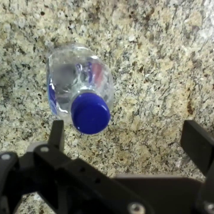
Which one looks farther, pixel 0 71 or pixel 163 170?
pixel 163 170

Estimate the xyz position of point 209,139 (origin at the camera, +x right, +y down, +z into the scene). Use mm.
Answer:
(60, 19, 135)

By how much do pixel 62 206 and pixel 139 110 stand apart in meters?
0.31

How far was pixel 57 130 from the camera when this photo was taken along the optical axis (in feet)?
0.45

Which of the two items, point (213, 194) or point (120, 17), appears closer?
point (213, 194)

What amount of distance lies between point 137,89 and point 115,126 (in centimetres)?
7.8

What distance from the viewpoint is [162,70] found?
37.0 cm

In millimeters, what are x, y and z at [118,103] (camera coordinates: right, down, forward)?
(19, -6, 375)

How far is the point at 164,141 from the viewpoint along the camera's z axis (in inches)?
17.16

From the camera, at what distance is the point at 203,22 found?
1.158ft

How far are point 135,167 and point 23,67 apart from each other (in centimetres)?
28.9

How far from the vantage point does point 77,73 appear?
199 mm

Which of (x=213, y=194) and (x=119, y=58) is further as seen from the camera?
(x=119, y=58)

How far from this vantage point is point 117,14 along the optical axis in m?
0.31

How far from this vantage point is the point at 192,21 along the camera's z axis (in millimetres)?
347

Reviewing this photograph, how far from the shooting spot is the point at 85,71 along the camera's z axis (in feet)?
0.66

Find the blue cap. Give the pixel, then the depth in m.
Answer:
(91, 113), 0.164 m

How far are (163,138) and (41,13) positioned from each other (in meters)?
0.31
